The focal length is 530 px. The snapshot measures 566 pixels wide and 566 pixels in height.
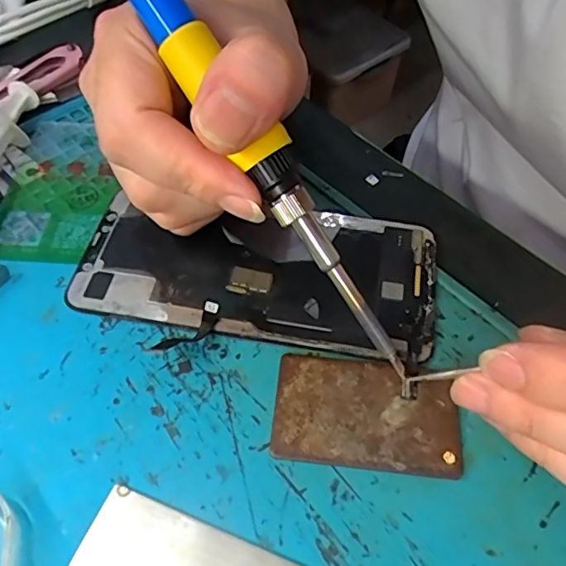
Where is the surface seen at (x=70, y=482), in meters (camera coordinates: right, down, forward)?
(-0.066, 0.062, 0.166)

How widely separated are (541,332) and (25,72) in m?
0.274

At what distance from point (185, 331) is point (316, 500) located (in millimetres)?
75

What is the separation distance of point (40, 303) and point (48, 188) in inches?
2.44

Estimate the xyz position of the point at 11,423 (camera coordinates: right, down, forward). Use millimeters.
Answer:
(-89, 46, 176)

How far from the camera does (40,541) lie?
0.509 feet

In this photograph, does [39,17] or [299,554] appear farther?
[39,17]

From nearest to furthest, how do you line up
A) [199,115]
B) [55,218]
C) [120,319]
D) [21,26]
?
[199,115], [120,319], [55,218], [21,26]

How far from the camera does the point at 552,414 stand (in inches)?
5.65

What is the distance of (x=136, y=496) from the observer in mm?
162

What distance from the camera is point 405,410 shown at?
7.02 inches

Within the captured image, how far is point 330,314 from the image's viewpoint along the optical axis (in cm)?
19.9

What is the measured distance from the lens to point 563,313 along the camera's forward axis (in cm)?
20.5

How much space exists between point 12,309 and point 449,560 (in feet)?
0.570

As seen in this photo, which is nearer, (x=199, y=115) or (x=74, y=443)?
(x=199, y=115)

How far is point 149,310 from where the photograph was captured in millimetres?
200

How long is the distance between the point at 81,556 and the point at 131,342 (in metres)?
0.071

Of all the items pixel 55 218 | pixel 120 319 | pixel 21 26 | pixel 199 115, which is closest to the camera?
pixel 199 115

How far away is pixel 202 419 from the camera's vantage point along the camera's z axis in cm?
17.8

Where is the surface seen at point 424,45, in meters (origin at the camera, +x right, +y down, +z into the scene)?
(0.419, -0.703, 1.575)

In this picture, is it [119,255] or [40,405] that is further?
[119,255]

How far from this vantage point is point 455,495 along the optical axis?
16.5 centimetres

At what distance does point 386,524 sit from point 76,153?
0.680 ft
